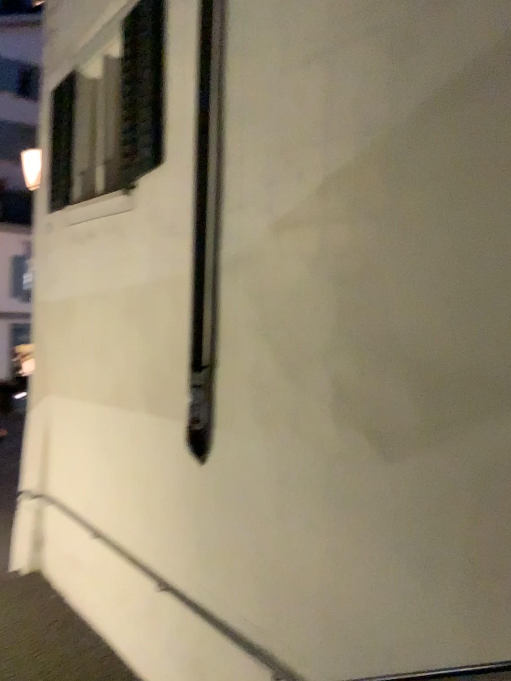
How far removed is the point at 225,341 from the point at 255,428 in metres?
0.65

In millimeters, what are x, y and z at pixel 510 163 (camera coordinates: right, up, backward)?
(901, 625, -2528)

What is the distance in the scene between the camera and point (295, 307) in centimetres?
376

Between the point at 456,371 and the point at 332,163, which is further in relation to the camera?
the point at 332,163

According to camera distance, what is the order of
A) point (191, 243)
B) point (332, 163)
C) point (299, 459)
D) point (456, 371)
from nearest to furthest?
point (456, 371)
point (332, 163)
point (299, 459)
point (191, 243)

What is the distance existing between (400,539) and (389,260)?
119 centimetres

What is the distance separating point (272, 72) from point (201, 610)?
334cm

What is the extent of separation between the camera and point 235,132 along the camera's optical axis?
4.36m

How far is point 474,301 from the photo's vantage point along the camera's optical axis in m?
2.70

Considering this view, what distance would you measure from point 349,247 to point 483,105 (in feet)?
3.08

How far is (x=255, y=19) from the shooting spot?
4.16 meters

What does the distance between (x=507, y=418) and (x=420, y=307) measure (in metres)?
0.62

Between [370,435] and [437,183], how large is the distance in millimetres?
1136

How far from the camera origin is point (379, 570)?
3141 millimetres

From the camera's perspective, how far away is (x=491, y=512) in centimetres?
261

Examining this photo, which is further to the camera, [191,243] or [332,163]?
[191,243]

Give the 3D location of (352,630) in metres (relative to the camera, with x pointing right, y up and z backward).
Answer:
(0.45, -1.33, -3.29)

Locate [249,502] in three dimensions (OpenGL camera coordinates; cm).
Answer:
(-4, -94, -415)

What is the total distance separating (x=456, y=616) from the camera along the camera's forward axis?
2.73 meters

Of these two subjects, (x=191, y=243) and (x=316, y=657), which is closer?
(x=316, y=657)

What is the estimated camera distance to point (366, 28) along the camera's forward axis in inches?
128

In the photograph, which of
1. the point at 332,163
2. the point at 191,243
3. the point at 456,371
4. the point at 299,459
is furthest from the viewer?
the point at 191,243

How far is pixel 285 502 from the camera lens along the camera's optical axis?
3809 millimetres
